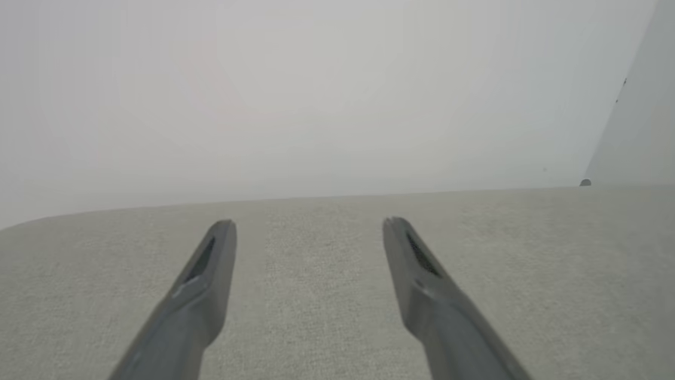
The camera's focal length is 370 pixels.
Input: What's the z-distance of the spot at 240,175 from the camera, in centimetres?
Output: Around 61 cm.
Input: distance camera the spot at 1,366
In centimetres, please.
Output: Around 24 cm.
Input: Is the spot at 409,244 less than 5.7 cm away from where the picture was taken? (yes/no)
Output: No.
